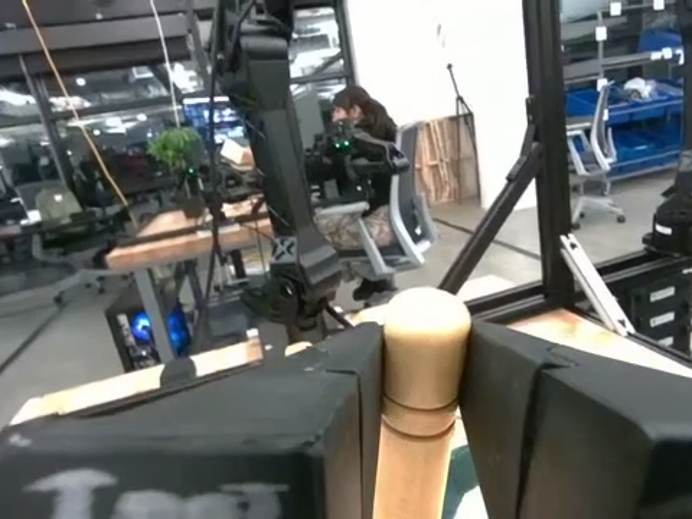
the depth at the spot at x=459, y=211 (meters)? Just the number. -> 4.630
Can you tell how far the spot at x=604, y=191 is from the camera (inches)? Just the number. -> 152.9
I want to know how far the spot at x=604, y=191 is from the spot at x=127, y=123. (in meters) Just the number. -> 4.203
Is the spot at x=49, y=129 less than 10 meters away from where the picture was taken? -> yes
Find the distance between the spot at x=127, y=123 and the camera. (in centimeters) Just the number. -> 421.2
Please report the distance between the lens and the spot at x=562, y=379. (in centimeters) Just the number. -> 5.9
